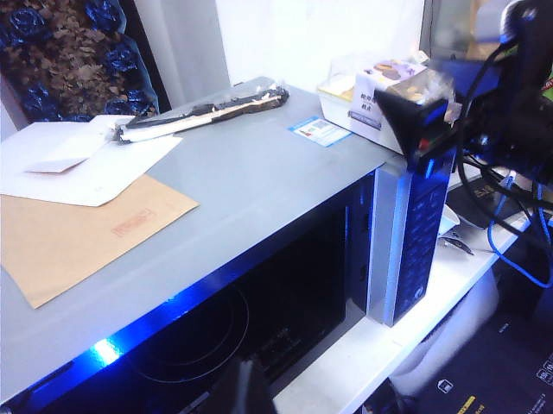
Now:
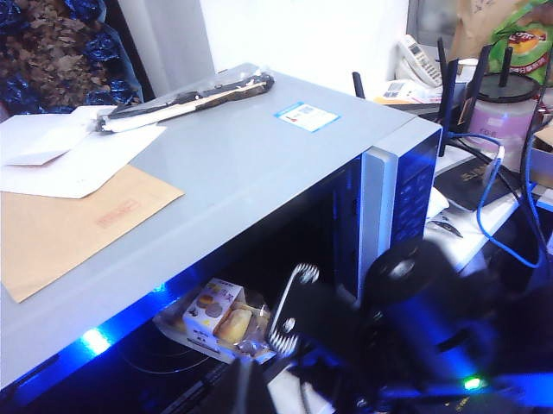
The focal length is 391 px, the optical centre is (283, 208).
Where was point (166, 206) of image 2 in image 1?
[181, 217]
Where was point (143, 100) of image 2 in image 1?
[159, 110]
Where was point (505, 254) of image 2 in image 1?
[515, 273]
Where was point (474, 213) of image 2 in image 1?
[485, 231]
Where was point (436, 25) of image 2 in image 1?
[450, 42]
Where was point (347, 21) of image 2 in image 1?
[362, 37]
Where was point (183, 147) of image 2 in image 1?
[198, 158]
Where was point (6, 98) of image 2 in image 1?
[26, 105]
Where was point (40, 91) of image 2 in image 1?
[59, 99]
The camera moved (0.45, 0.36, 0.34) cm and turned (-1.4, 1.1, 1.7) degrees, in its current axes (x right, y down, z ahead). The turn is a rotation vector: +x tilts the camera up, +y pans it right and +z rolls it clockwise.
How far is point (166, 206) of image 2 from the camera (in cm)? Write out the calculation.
Same point in image 1: (181, 217)
Lens distortion: small
Corrected for the turn = (181, 217) rotated by (1.4, -1.1, -1.7) degrees = (173, 211)
Disparity in x = 173 - 166 = 7 px, too small to triangulate
Estimated depth ≈ 33.0 cm
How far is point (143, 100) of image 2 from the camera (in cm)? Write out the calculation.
Same point in image 1: (159, 110)
Lens distortion: small
Corrected for the turn = (159, 110) rotated by (1.4, -1.1, -1.7) degrees = (147, 103)
Disparity in x = 147 - 143 = 4 px, too small to triangulate
Estimated depth ≈ 64.5 cm
